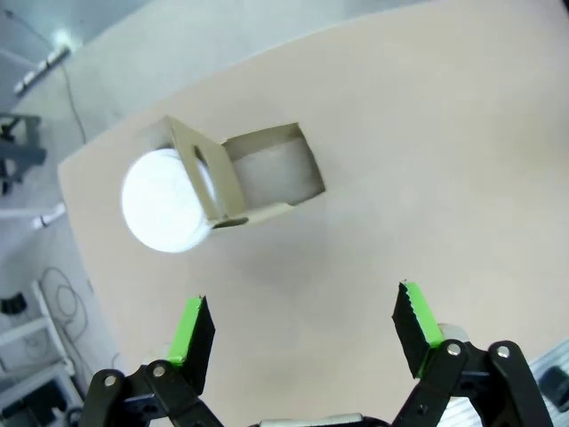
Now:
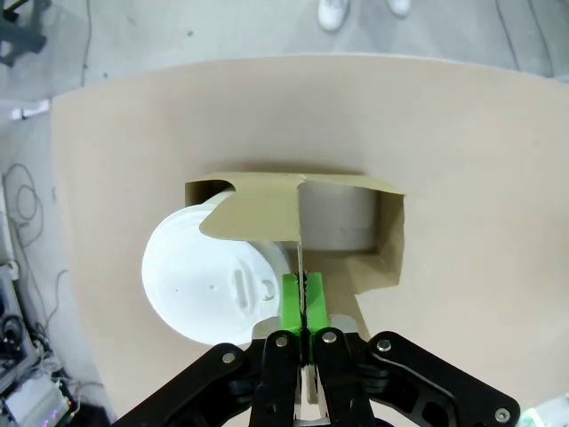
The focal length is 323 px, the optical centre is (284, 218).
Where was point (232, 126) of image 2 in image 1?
hidden
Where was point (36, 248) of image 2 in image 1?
[86, 341]
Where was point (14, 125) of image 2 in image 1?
[38, 233]
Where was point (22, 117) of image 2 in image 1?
[43, 225]
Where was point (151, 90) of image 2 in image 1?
[131, 133]
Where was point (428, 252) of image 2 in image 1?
[395, 182]
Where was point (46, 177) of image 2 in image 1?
[79, 272]
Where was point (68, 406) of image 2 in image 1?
out of view
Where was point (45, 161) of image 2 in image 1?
[75, 258]
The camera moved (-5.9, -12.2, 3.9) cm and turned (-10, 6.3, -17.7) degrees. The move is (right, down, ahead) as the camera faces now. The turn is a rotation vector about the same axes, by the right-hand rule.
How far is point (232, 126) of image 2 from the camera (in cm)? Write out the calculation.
Same point in image 1: hidden, so can't triangulate
Depth by eye ≈ 36.1 cm
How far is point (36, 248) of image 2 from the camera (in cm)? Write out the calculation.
Same point in image 1: (86, 341)
Lens distortion: too large to triangulate
Depth by eye ≈ 141.1 cm
